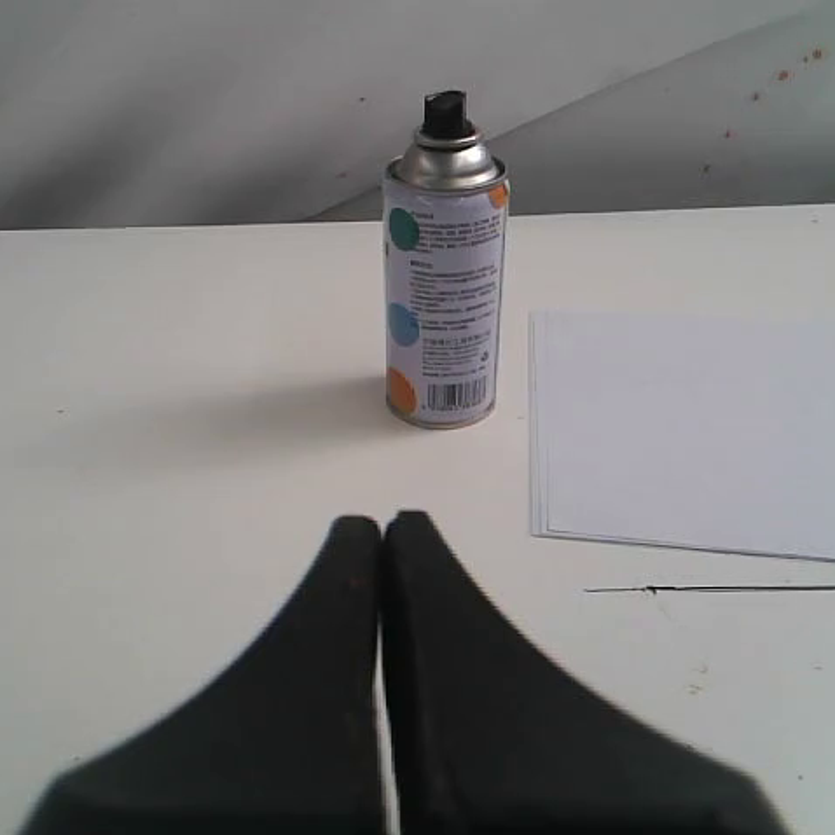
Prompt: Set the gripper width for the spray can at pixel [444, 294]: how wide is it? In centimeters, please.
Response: 5.7

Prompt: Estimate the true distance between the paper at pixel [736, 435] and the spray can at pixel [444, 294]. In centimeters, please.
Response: 17.1

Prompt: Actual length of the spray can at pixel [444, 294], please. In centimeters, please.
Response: 16.9

